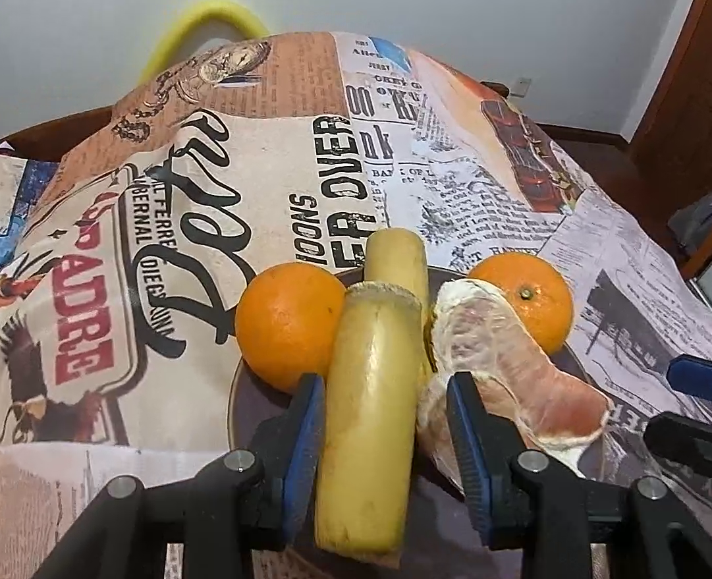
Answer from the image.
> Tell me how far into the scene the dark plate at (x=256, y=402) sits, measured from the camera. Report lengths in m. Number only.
0.185
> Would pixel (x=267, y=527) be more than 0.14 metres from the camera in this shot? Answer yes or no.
No
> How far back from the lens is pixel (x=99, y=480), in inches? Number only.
5.7
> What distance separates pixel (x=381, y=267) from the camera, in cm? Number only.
21.4
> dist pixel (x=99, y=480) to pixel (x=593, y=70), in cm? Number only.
217.2
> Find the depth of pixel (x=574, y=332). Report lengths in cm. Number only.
24.3
